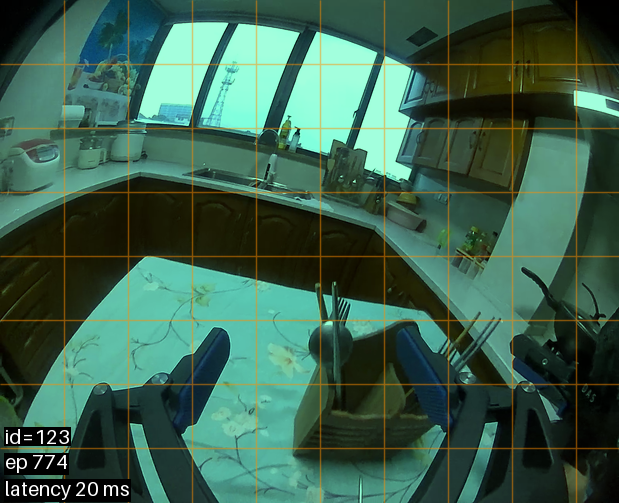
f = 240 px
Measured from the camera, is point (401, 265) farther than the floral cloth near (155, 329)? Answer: yes
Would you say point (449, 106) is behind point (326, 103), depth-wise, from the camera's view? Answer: no
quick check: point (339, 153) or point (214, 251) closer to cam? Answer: point (214, 251)
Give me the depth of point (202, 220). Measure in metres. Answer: 1.22
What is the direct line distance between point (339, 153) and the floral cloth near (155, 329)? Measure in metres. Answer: 1.66
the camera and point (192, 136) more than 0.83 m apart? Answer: yes
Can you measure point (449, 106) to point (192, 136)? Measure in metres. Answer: 1.83
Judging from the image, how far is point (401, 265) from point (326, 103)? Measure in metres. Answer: 1.37
